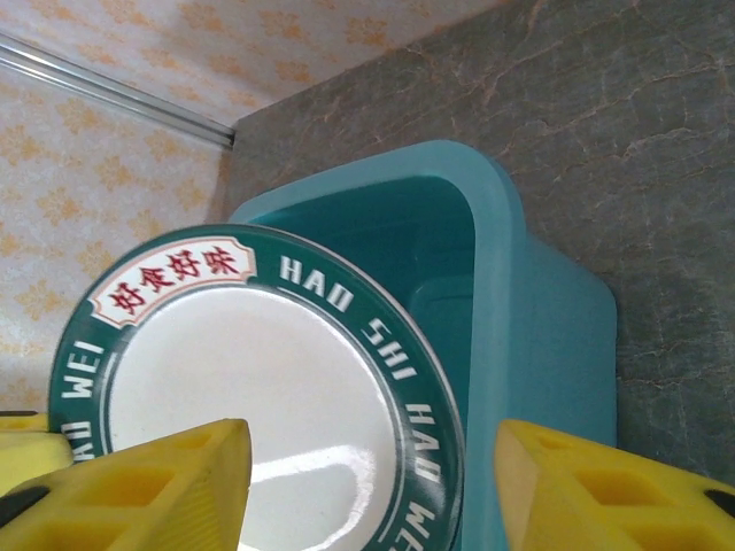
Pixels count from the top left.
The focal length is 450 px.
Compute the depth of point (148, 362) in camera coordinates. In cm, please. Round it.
It's roughly 19 cm from the lens.

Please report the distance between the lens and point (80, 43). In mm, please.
Maybe 590 mm.

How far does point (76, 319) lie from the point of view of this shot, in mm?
Its depth is about 185 mm.

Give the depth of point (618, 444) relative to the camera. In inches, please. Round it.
I'd estimate 11 in.

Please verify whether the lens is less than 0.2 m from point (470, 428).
Yes

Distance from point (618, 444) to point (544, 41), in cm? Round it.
~30 cm

